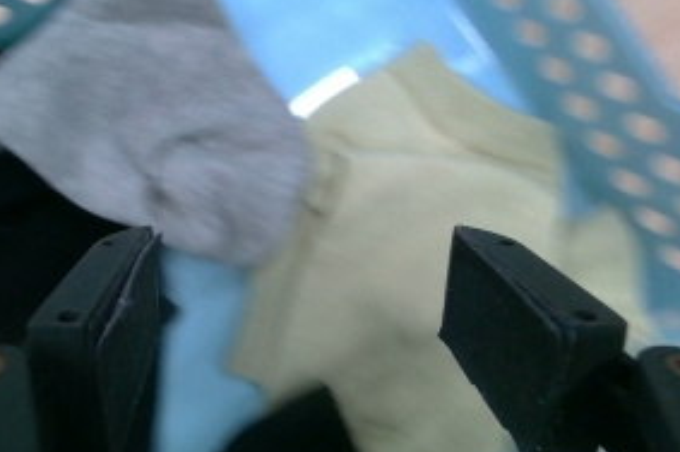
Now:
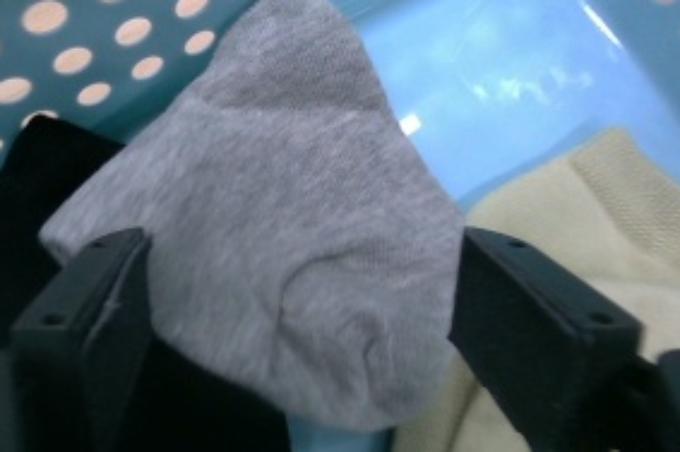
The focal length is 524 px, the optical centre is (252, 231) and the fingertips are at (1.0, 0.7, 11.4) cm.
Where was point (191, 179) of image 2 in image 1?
[75, 76]
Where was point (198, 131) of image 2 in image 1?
[79, 41]
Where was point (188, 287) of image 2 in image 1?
[75, 153]
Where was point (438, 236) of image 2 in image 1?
[275, 122]
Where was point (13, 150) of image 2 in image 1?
out of view
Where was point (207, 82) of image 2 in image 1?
[81, 0]
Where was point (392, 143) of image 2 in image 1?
[235, 54]
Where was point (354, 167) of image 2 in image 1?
[204, 70]
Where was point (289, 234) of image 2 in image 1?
[157, 119]
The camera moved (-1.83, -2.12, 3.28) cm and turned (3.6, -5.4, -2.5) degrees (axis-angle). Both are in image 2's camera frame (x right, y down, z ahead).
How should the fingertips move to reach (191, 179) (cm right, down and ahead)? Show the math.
In image 1: (75, 76)
Lens distortion: small
Without the rotation = (75, 76) rotated by (-3.6, 5.4, 2.5) degrees = (137, 109)
Parallax in y = 109 - 179 = -70 px
Pixels from centre = 109 - 231 = -122 px
Depth = (focal length × move down - pixels from centre × move ahead) / parallax = (524 × (-2.12) - (-122) × 3.28) / (-70) = (-1110.88 - (-400.16)) / (-70) = -710.72 / (-70) = 10.2 cm
Right of the camera = (x - centre x) × depth / focal length = (191 - 252) × 10.2 / 524 = -1.2 cm
Down from the camera = (y - centre y) × depth / focal length = (179 - 231) × 10.2 / 524 = -1.0 cm
Offset = (right, down, depth) - fingertips = (-1.2, -1.0, 10.2) - (1.0, 0.7, 11.4) = (-2.2, -1.7, -1.2) cm
Is that point where the fingertips would close? no
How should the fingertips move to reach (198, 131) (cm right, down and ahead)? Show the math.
In image 1: (79, 41)
Lens distortion: small
Without the rotation = (79, 41) rotated by (-3.6, 5.4, 2.5) degrees = (142, 76)
Parallax in x = 142 - 198 = -56 px
Pixels from centre = 142 - 252 = -110 px
Depth = (focal length × move right - pixels from centre × move ahead) / parallax = (524 × (-1.83) - (-110) × 3.28) / (-56) = (-958.92 - (-360.8)) / (-56) = -598.12 / (-56) = 10.7 cm
Right of the camera = (x - centre x) × depth / focal length = (198 - 252) × 10.7 / 524 = -1.1 cm
Down from the camera = (y - centre y) × depth / focal length = (131 - 231) × 10.7 / 524 = -2.0 cm
Offset = (right, down, depth) - fingertips = (-1.1, -2.0, 10.7) - (1.0, 0.7, 11.4) = (-2.1, -2.7, -0.7) cm
Is that point where the fingertips would close? no
